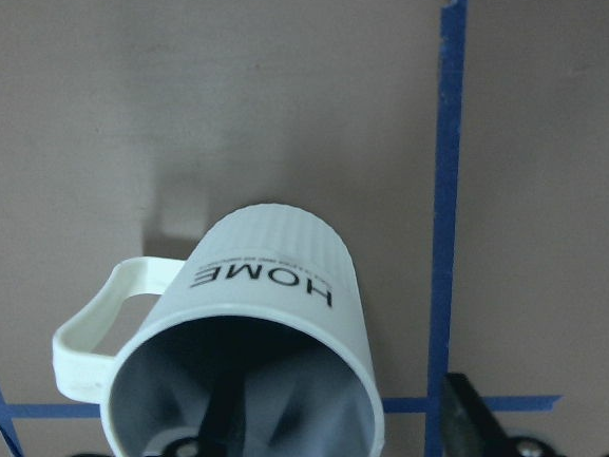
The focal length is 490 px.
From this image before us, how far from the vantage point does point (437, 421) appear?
263 millimetres

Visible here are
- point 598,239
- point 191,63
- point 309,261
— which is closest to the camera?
point 309,261

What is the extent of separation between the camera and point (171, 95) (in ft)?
0.68

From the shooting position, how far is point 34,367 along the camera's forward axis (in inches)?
10.32

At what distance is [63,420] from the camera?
275 mm

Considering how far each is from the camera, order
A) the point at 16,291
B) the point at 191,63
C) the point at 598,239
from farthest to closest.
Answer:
1. the point at 16,291
2. the point at 598,239
3. the point at 191,63

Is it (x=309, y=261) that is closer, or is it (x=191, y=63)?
(x=309, y=261)

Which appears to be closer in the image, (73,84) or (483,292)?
(73,84)

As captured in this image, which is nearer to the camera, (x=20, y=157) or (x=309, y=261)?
(x=309, y=261)

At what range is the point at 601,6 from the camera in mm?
187

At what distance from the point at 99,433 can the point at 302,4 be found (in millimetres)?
249

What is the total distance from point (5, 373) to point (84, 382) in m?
0.14

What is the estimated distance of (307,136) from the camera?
210 millimetres

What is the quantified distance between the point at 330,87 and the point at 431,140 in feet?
0.16

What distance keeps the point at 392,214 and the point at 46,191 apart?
0.520 ft

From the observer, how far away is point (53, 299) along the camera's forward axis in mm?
246

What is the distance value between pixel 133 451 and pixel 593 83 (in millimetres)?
218

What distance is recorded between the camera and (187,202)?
0.734 feet

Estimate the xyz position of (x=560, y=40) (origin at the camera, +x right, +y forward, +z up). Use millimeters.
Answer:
(101, 192, 74)

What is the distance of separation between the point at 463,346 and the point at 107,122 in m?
0.20

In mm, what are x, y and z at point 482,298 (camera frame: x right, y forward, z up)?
(85, 236, -33)

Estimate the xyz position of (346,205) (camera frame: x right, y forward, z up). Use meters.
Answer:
(0.019, 0.221, 0.011)

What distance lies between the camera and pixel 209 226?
0.747ft
